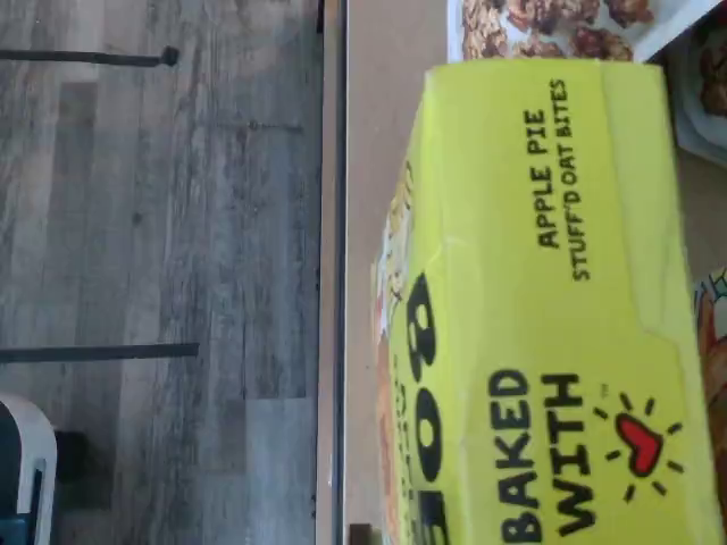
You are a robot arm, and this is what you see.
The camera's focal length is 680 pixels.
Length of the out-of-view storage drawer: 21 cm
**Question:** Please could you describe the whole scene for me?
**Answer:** A bright yellow-green food box with black lettering and a red heart fills much of the right side, above a tan surface with other food packaging partly visible around it. To the left is a grey wood-look floor marked with dark strips, and part of a white and black object shows in the lower left corner.

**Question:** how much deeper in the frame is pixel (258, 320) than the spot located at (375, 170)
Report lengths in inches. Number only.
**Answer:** 28.0

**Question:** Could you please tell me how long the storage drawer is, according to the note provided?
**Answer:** The storage drawer is 21 cm long.

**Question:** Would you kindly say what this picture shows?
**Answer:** The picture shows a close-up of a yellow-green box of oat bites above a tan surface, with a grey wood-look floor to the left.

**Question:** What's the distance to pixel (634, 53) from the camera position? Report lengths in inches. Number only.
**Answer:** 8.5

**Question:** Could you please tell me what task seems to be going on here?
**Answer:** Handling a packaged food box

